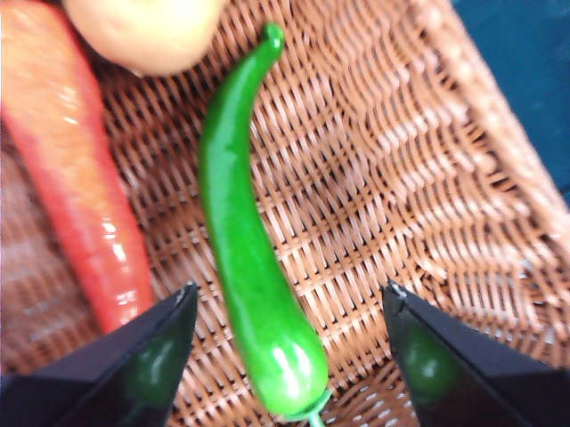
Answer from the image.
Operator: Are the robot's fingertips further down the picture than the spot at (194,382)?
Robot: no
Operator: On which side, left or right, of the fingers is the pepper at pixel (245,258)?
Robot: left
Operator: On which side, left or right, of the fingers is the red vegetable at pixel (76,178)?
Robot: left
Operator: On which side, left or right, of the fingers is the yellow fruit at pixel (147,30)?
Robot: left
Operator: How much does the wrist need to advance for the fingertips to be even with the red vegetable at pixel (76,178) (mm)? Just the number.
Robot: 32
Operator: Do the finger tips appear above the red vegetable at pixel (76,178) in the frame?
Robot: no
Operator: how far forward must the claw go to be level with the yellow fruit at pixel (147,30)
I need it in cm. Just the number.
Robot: 4.9
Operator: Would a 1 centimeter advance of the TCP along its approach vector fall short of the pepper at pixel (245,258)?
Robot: yes
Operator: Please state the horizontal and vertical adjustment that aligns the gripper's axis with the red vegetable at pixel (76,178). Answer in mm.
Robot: 81 to the left, then 31 up
